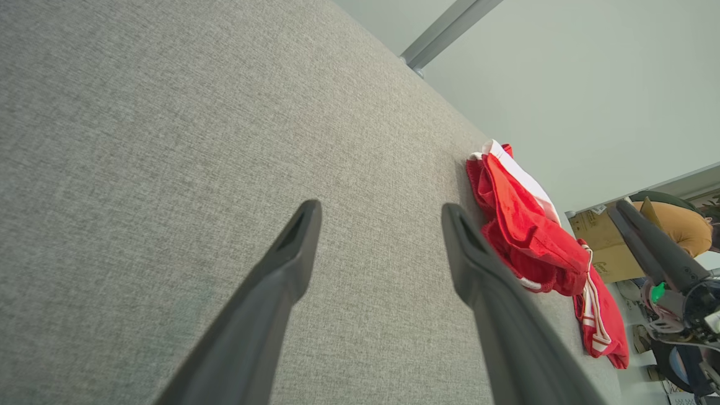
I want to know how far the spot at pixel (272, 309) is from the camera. About 7.4cm.
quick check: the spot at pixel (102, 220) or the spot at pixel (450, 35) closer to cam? The spot at pixel (102, 220).
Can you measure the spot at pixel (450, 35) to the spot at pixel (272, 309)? About 69.3cm.
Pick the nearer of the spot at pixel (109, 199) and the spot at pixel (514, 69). The spot at pixel (109, 199).
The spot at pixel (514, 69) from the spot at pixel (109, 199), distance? About 77.3cm.
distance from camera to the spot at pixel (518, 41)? About 61.4cm.
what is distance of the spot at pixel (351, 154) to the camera About 23.9cm.
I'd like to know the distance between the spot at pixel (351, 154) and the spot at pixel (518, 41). About 59.2cm.
